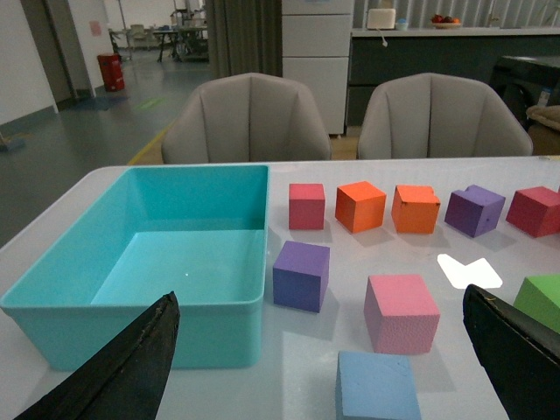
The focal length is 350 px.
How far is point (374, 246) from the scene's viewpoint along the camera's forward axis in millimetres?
553

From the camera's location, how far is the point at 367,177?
77.9cm

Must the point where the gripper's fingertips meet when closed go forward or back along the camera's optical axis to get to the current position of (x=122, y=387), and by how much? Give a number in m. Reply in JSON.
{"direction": "back", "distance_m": 0.031}

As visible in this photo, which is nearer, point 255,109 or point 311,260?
point 311,260

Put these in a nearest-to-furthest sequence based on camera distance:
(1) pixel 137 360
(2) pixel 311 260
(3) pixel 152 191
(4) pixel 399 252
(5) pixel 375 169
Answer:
(1) pixel 137 360
(2) pixel 311 260
(4) pixel 399 252
(3) pixel 152 191
(5) pixel 375 169

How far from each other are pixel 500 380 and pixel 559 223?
2.018ft

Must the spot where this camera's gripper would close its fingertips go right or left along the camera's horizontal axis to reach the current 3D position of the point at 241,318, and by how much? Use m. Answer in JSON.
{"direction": "left", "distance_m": 0.044}

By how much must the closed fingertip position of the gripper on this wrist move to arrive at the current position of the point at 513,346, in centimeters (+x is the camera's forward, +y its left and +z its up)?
(-2.1, -4.5, -0.9)

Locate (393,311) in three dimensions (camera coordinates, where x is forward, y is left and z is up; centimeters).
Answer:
(34.6, -11.3, -9.6)

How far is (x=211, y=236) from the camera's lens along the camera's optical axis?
1.899ft

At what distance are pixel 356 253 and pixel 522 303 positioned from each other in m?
0.219

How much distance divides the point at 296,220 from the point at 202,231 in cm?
15.9

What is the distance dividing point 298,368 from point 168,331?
1.014 feet

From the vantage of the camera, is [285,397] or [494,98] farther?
[494,98]

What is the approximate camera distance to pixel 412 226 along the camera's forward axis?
56.7cm

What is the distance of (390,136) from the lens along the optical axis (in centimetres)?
101.3

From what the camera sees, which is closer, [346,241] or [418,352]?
[418,352]

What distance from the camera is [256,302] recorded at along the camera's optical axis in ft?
1.009

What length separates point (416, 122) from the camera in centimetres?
102.7

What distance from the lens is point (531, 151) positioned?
3.014ft

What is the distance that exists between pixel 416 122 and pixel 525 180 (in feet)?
1.192

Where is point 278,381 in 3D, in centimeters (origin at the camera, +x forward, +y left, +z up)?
(35.5, 0.1, -17.0)

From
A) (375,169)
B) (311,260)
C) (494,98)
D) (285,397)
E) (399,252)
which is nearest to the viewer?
(285,397)

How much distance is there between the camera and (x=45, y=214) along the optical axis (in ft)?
2.171

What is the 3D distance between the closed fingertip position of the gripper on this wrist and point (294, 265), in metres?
0.314

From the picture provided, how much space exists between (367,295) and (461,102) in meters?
0.856

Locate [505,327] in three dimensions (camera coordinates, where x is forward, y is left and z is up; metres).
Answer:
(0.082, -0.053, -0.027)
